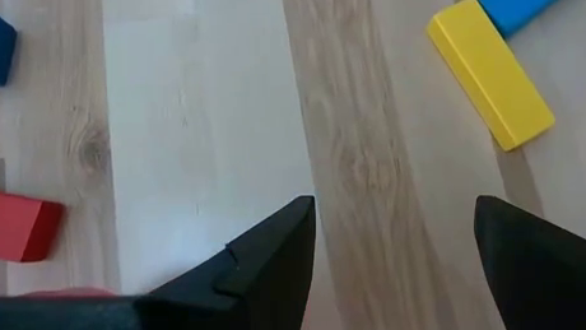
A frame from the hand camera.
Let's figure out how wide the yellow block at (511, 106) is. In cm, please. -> Somewhere near 2.8 centimeters.
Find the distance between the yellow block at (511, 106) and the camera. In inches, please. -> Estimated at 7.6 inches.
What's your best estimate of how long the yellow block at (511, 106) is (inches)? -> Roughly 2.9 inches.
